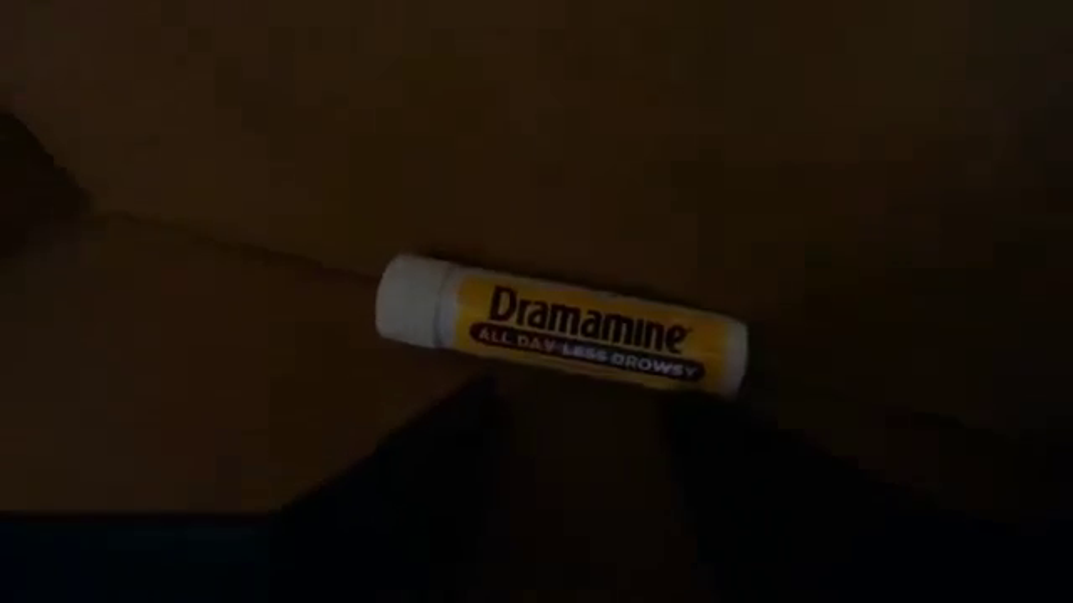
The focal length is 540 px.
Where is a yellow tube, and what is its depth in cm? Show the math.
Location: (564, 327)
Edge pixels: (554, 369), (569, 285)
Size in pixels = √((569 − 554)² + (369 − 285)²) = 85 px
True size ≈ 1.6 cm
Depth = focal length × true size / size in pixels = 540 × 1.6 / 85 = 10.2 cm
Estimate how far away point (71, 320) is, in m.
0.116
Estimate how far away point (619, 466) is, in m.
0.103
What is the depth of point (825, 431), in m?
0.106
